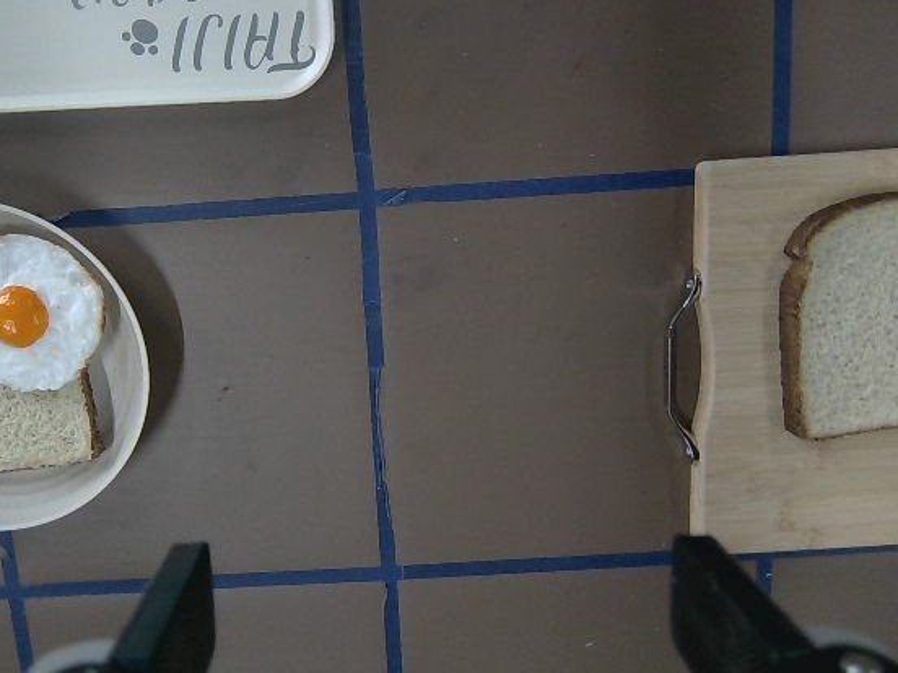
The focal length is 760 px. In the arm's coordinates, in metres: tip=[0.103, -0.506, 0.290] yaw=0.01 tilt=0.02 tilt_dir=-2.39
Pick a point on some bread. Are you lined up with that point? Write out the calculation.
Bread: pixel (838, 291)
Spot straight below the gripper: (409, 317)
Error right in the image ~ 0.237 m
Error up in the image ~ 0.014 m
Image right, in the arm's axes = (cos(yaw), sin(yaw)) = (cos(0.01), sin(0.01)) = (1.000, 0.010)
Image up, in the arm's axes = (-sin(yaw), cos(yaw)) = (-0.010, 1.000)
Move = error right * image right + error up * image up = 0.237 * (1.000, 0.010) + 0.014 * (-0.010, 1.000) = (0.237, 0.016) m
Target = tip + move = (0.103, -0.506) + (0.237, 0.016) = (0.340, -0.490) m
Distance to move = sqrt(0.237**2 + 0.016**2) = 0.238 m
Lined up (within 0.02 m)? 0.238 >= 0.02, so no
